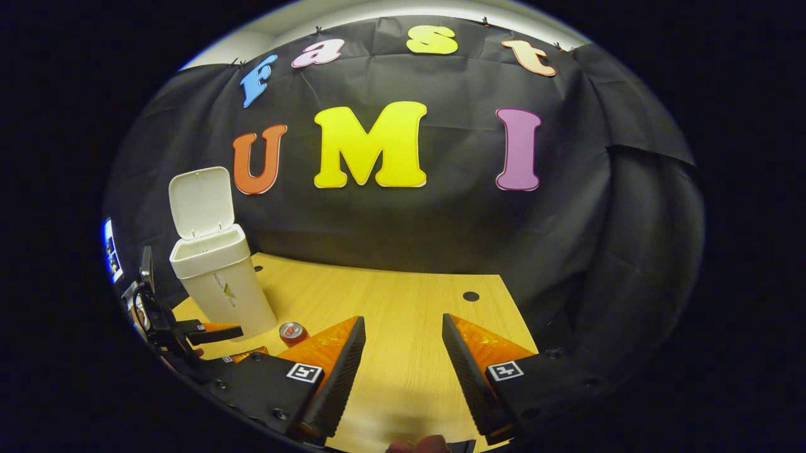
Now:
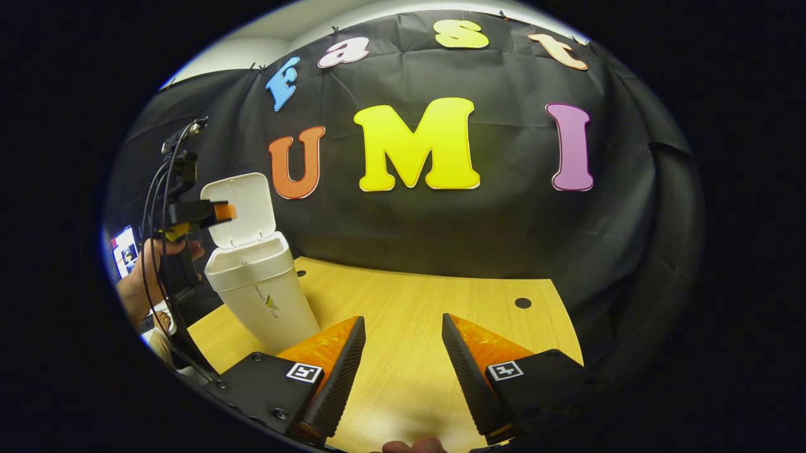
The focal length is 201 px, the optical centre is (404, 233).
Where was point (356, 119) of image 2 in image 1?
[316, 119]
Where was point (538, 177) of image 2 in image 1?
[483, 177]
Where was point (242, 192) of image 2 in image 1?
[206, 185]
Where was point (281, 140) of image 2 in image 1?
[246, 136]
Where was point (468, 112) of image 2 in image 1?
[420, 116]
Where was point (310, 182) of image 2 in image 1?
[268, 178]
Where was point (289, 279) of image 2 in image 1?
[246, 269]
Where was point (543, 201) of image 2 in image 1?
[488, 200]
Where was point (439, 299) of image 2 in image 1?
[389, 293]
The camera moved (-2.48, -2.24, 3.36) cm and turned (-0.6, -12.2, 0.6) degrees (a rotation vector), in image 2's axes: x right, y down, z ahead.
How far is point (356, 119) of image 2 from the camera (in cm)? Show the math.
In image 1: (316, 119)
Lens distortion: too large to triangulate
Estimated depth ≈ 53.6 cm
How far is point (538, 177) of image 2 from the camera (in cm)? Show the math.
In image 1: (483, 177)
Lens distortion: too large to triangulate
Estimated depth ≈ 43.4 cm
